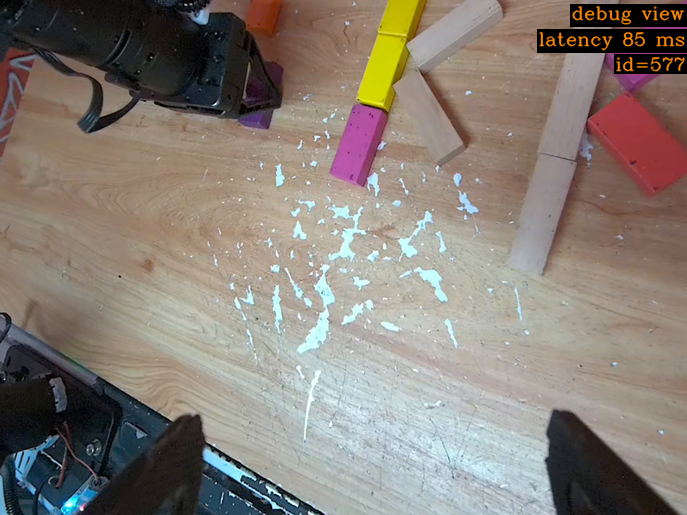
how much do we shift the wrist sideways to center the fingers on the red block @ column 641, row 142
About 0.166m right.
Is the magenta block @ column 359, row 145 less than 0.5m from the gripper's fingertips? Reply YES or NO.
YES
